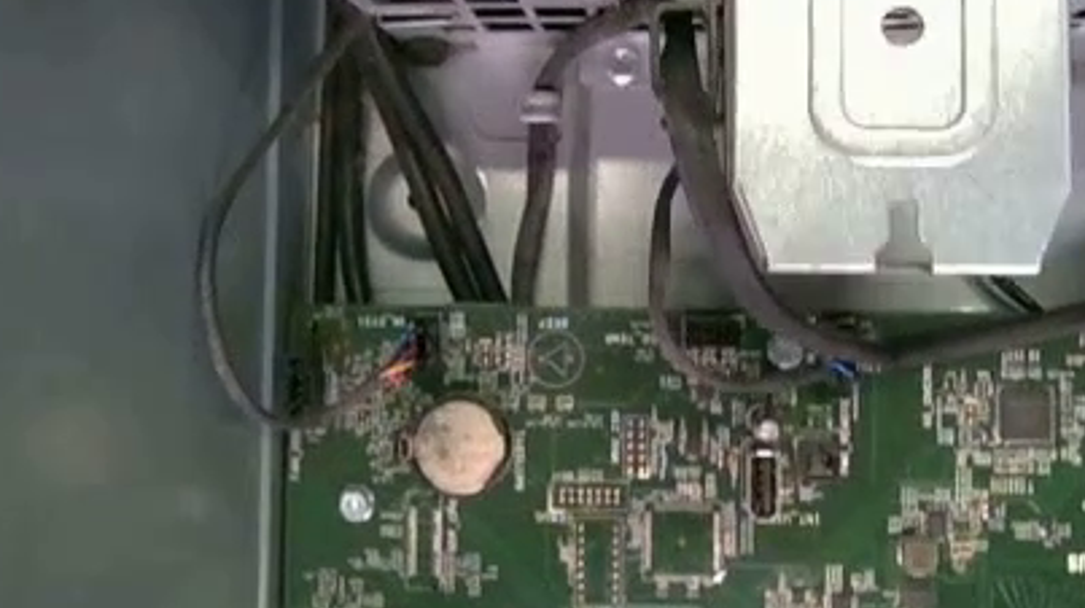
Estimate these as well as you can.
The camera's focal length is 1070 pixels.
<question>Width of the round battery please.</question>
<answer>~20 mm.</answer>
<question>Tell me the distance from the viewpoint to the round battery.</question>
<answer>~230 mm.</answer>
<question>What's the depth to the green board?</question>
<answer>~232 mm.</answer>
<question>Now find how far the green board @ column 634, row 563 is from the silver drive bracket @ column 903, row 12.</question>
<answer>~137 mm.</answer>
